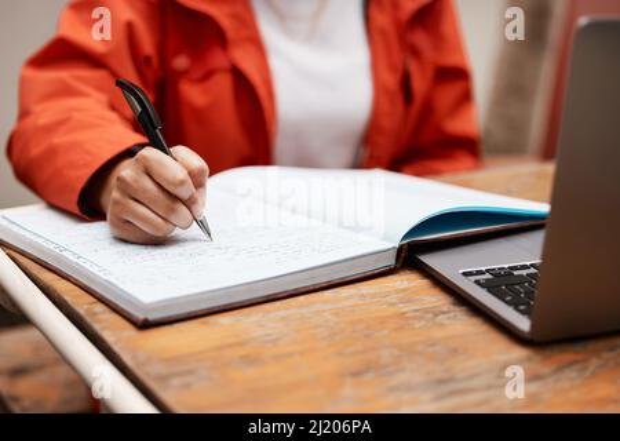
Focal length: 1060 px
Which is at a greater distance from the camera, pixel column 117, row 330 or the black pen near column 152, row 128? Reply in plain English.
For pixel column 117, row 330 versus the black pen near column 152, row 128, the deeper object is the black pen near column 152, row 128.
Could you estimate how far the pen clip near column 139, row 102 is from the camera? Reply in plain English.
Relative to the camera, the pen clip near column 139, row 102 sits at a depth of 74.6 centimetres.
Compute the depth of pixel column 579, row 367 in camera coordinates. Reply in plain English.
From the viewpoint of this photo, pixel column 579, row 367 is 59.5 centimetres away.
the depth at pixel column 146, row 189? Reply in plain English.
In this image, the depth of pixel column 146, row 189 is roughly 71.1 centimetres.
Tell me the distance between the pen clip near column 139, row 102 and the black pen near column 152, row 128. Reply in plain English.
Measured in 3D, the distance from the pen clip near column 139, row 102 to the black pen near column 152, row 128 is 2.2 centimetres.
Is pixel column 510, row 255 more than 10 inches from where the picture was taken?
Yes.
